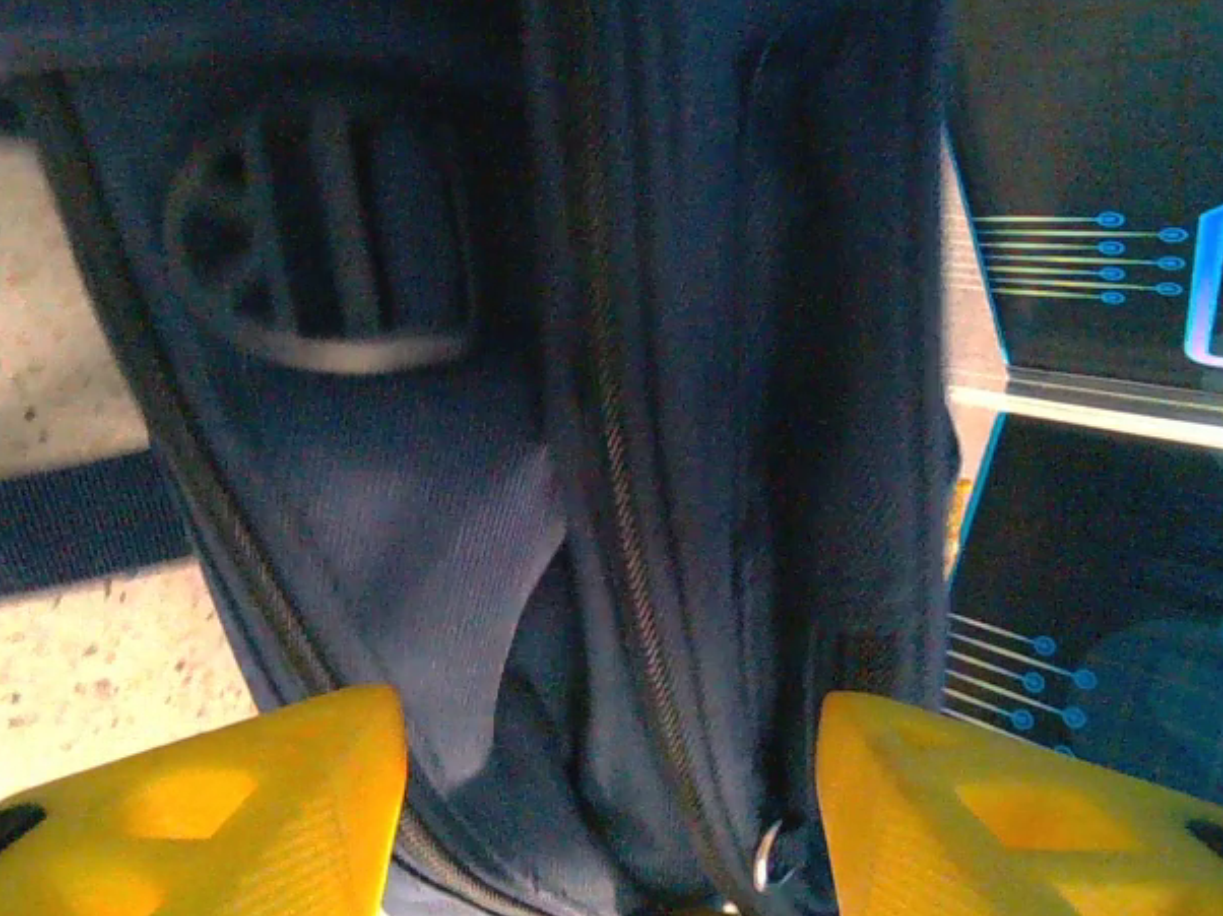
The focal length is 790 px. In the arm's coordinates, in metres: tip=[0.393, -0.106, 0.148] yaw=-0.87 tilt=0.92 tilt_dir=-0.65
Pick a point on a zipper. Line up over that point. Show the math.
Zipper: pixel (196, 476)
Going straight down, the gripper lands at: (346, 600)
Offset right in the picture: about -0.014 m
Offset up in the picture: about 0.021 m
Picture right, in the arm's axes = (cos(yaw), sin(yaw)) = (cos(-0.87), sin(-0.87)) = (0.645, -0.764)
Picture up, in the arm's axes = (-sin(yaw), cos(yaw)) = (0.764, 0.645)
Move = offset right * picture right + offset up * picture up = -0.014 * (0.645, -0.764) + 0.021 * (0.764, 0.645) = (0.007, 0.024) m
Target = tip + move = (0.393, -0.106) + (0.007, 0.024) = (0.400, -0.082) m
Distance to move = sqrt(0.007^2 + 0.024^2) = 0.025 m
Already lined up (within 0.02 m)? 0.025 >= 0.02, so no
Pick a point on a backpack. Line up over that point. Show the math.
Backpack: pixel (458, 287)
Going straight down, the gripper lands at: (346, 600)
Offset right in the picture: about 0.020 m
Offset up in the picture: about 0.047 m
Picture right, in the arm's axes = (cos(yaw), sin(yaw)) = (cos(-0.87), sin(-0.87)) = (0.645, -0.764)
Picture up, in the arm's axes = (-sin(yaw), cos(yaw)) = (0.764, 0.645)
Move = offset right * picture right + offset up * picture up = 0.020 * (0.645, -0.764) + 0.047 * (0.764, 0.645) = (0.049, 0.015) m
Target = tip + move = (0.393, -0.106) + (0.049, 0.015) = (0.442, -0.091) m
Distance to move = sqrt(0.049^2 + 0.015^2) = 0.051 m
Already lined up (within 0.02 m)? 0.051 >= 0.02, so no
